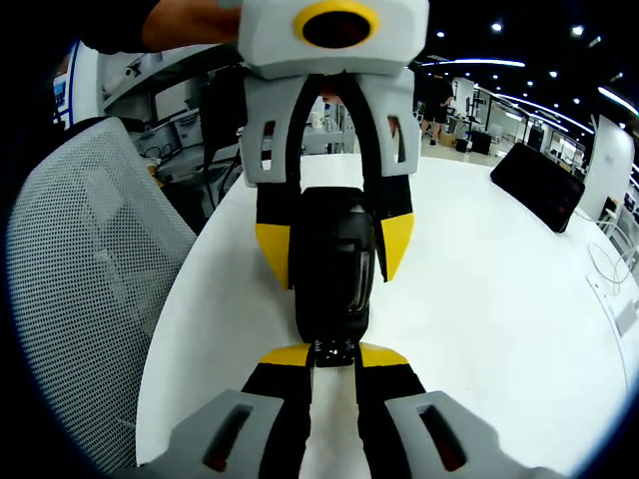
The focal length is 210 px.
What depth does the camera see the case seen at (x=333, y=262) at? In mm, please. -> 100
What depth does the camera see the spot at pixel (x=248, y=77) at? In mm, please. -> 77
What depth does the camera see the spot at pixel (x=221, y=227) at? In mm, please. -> 243
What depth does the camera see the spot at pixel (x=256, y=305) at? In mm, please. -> 158
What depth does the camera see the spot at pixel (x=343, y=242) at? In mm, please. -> 99
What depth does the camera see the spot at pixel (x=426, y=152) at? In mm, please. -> 3160
